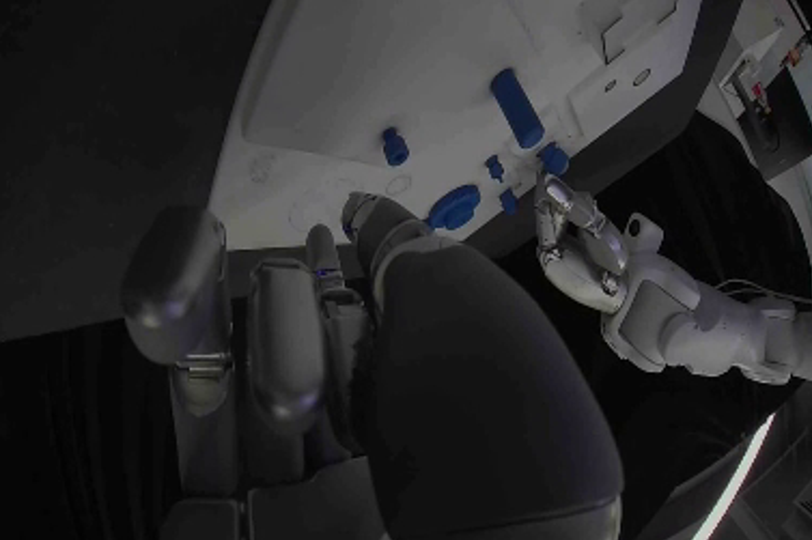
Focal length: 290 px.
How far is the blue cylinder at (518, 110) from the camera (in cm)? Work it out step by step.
Physical span ≈ 4.1 cm
Endpoints: (500, 74), (536, 145)
Span in pixels = √((536 − 500)² + (145 − 74)²) = 80 px
Distance = focal length × physical span / span in pixels = 290 × 4.1 / 80 = 14.9 cm
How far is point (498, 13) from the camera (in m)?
0.118
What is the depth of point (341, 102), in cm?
13.2
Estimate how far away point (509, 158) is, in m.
0.285
